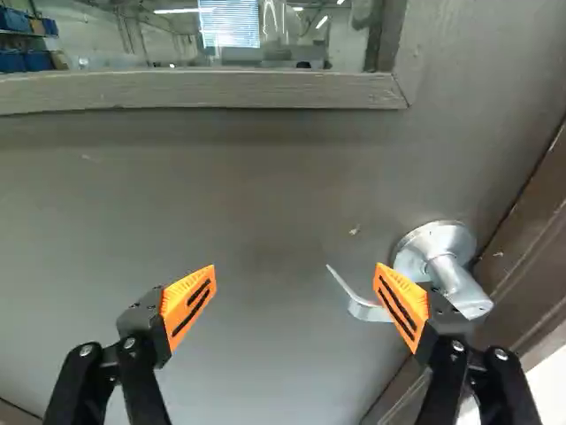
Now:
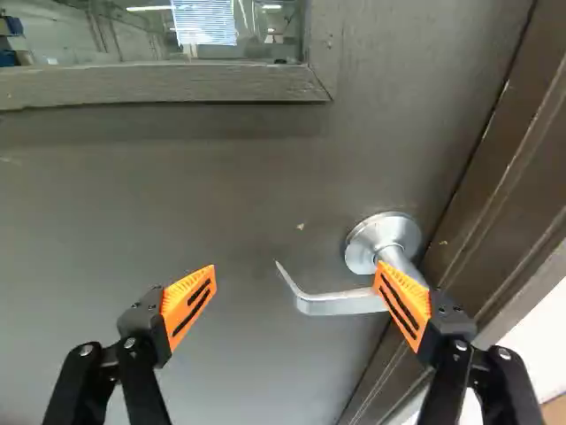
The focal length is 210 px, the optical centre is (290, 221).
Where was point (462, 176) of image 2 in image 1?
[524, 187]
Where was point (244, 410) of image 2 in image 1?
[265, 409]
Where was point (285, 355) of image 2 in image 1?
[315, 357]
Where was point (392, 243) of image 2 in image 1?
[445, 251]
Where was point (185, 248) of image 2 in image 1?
[238, 248]
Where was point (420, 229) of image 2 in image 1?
[474, 239]
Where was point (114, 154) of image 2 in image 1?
[187, 156]
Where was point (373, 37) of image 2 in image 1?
[456, 47]
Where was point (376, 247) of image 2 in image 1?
[428, 256]
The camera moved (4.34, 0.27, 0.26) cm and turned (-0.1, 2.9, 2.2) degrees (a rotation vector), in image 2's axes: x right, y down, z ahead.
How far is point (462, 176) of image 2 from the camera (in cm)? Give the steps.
Same point in image 1: (524, 187)
Lens distortion: too large to triangulate
Depth by eye ~ 20.3 cm
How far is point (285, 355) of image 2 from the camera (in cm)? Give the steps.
Same point in image 1: (315, 357)
Lens distortion: small
Without the rotation = (315, 357) rotated by (0.1, -2.9, -2.2) degrees = (309, 355)
Parallax in x = 309 - 285 = 24 px
Pixels from centre = 309 - 290 = 19 px
Depth = (focal length * move right - pixels from centre * move ahead) / parallax = (210 * 4.34 - 19 * 0.26) / 24 = (911.4 - 4.94) / 24 = 906.46 / 24 = 37.8 cm
